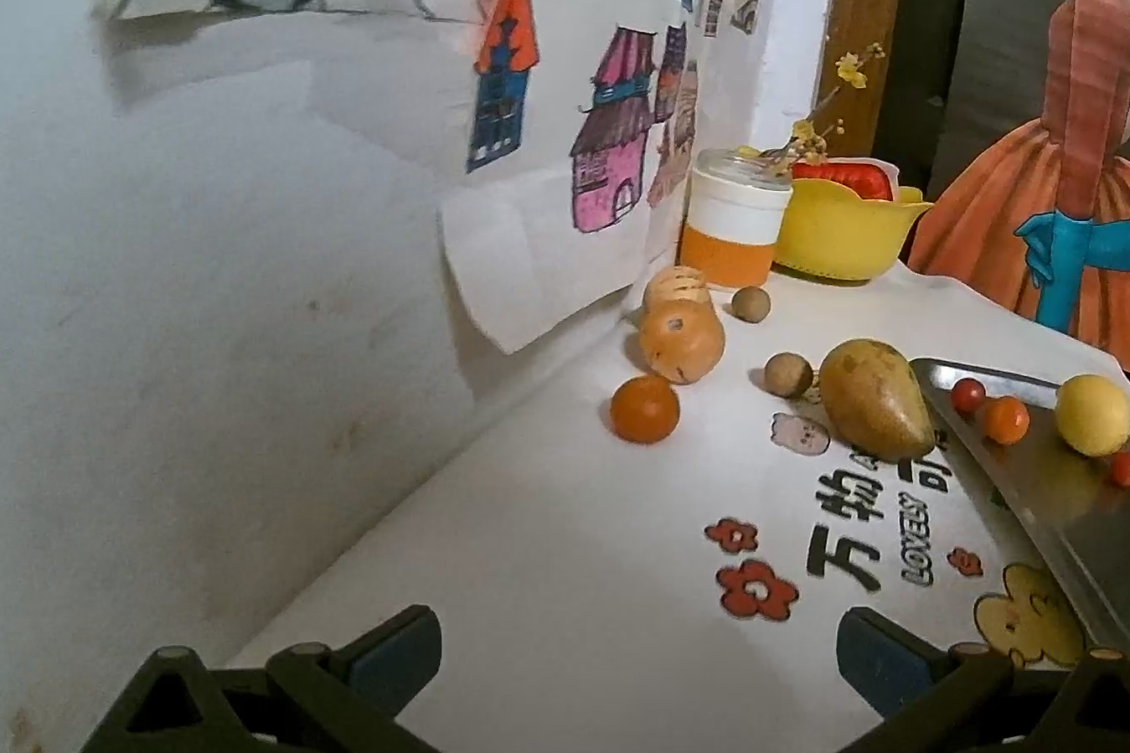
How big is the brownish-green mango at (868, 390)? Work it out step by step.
True span: about 6.7 cm
Edge pixels: (850, 339), (895, 462)
Span in pixels = sqrt((895 - 850)^2 + (462 - 339)^2) = 131 px
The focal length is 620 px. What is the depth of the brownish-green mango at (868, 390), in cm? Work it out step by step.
Depth = focal length * true span / span in pixels = 620 * 6.7 / 131 = 31.7 cm
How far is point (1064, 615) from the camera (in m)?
0.223
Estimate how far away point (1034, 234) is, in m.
0.783
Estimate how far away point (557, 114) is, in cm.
24.3
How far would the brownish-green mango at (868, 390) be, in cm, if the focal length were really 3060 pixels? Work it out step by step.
Depth = focal length * true span / span in pixels = 3060 * 6.7 / 131 = 156.5 cm
